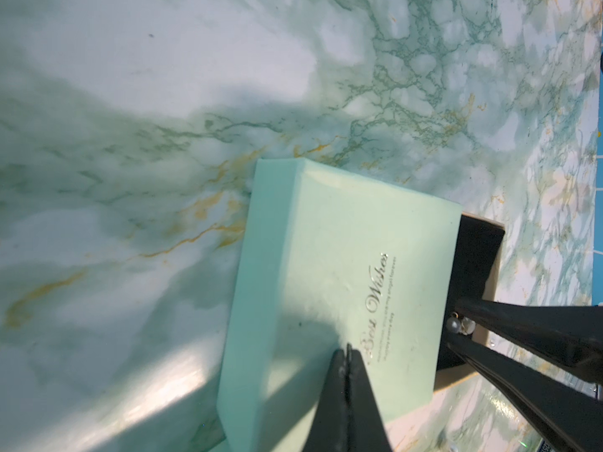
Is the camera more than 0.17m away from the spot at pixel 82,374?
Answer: No.
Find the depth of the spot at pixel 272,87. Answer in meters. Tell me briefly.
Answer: The z-distance from the camera to the spot at pixel 272,87 is 0.111m.
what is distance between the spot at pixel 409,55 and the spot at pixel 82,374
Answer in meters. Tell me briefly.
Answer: Between the spot at pixel 409,55 and the spot at pixel 82,374, the distance is 0.188m.
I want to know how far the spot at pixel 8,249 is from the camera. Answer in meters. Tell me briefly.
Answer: In this image, the depth of the spot at pixel 8,249 is roughly 0.083m.
